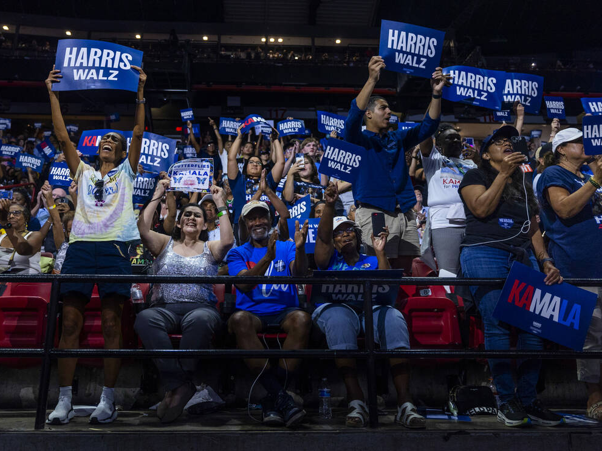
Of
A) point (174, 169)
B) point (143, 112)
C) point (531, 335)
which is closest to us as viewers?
point (531, 335)

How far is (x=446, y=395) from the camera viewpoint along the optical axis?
3.99 metres

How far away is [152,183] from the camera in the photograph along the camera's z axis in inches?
262

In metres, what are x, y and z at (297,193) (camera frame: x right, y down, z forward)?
(-0.05, -0.41, 6.65)

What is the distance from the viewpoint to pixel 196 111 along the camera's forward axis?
1885 centimetres

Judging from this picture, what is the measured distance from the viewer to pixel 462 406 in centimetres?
351

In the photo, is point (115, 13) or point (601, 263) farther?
point (115, 13)

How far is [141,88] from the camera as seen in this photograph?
411 cm

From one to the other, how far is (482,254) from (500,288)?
0.83 ft

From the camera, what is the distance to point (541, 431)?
9.51 feet

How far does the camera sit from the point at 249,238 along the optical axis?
420cm

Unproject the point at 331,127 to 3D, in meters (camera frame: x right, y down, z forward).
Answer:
(0.53, -1.67, 8.77)

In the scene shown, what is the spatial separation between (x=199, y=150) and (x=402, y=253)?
27.1ft

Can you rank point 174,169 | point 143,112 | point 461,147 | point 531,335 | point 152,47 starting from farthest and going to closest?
1. point 152,47
2. point 174,169
3. point 461,147
4. point 143,112
5. point 531,335

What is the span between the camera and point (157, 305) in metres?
3.73

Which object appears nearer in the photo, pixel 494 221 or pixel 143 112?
pixel 494 221

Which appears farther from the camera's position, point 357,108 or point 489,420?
point 357,108

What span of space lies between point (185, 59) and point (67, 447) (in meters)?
14.6

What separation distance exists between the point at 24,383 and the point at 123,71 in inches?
104

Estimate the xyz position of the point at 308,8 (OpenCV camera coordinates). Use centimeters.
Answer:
(32, -909, 2142)

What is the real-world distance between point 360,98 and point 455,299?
181cm

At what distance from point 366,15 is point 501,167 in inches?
799

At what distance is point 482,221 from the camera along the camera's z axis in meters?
3.38
